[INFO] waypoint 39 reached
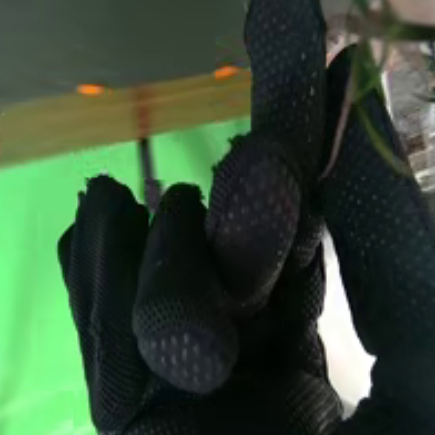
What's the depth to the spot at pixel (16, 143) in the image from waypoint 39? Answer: 27.6 centimetres or so.
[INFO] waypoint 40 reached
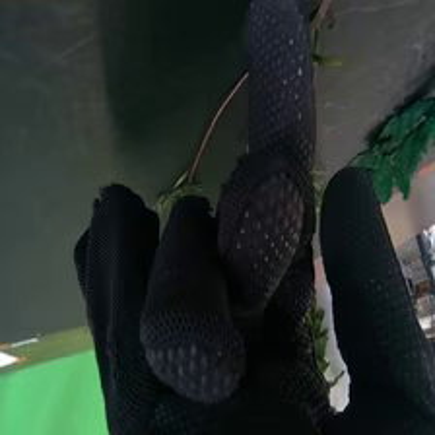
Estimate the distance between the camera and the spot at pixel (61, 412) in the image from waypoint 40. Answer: Depth: 97.8 centimetres.
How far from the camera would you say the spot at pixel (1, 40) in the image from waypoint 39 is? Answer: The camera is 17.4 centimetres from the spot at pixel (1, 40) in the image from waypoint 39.
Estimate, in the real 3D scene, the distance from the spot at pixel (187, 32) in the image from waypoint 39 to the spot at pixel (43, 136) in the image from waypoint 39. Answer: About 18.7 centimetres, straight-line.
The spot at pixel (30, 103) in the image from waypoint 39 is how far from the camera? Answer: Maybe 23.4 centimetres.
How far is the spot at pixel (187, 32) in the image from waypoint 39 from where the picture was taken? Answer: Approximately 23.1 centimetres.
